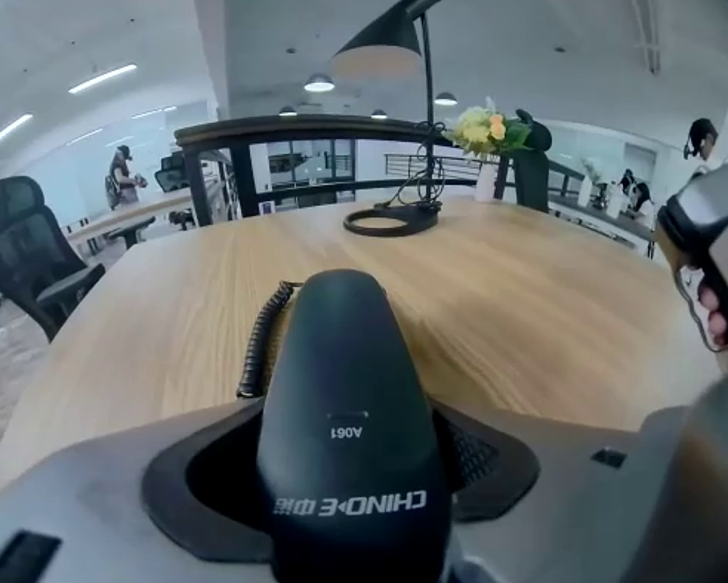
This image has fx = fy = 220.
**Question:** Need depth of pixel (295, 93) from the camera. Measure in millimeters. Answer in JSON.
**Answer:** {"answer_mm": 3664}

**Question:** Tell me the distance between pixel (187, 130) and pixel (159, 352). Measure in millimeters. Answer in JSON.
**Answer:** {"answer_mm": 637}

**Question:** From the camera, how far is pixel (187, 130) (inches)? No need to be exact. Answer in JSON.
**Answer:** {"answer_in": 16}

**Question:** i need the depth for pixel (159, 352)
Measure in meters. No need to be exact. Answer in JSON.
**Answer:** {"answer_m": 0.14}

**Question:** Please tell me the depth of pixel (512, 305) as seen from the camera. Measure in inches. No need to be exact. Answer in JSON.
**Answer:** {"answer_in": 8}

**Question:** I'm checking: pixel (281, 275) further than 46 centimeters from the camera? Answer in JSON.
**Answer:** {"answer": false}

